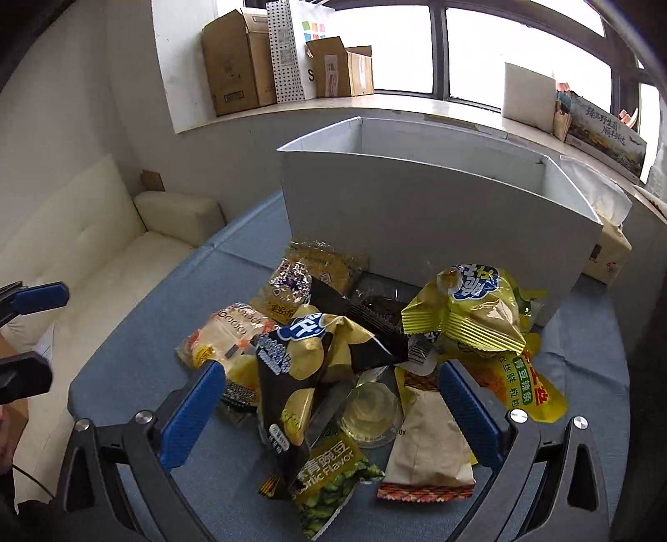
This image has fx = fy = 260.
**Question:** Could you estimate how far the spot at 224,154 is from the camera?
**Answer:** About 596mm

**Question:** distance camera the spot at 454,228
**Answer:** About 176mm

**Question:** What's the camera's distance to the spot at 485,287?
**Answer:** About 139mm

**Question:** Need depth of the spot at 465,345 from the camera.
**Answer:** About 133mm

**Question:** camera to the spot at 191,417 longer than camera to the spot at 386,283? Write 1 for yes and 0 for no.
**Answer:** 0

**Question:** what depth is the spot at 195,467 at
**Answer:** About 133mm

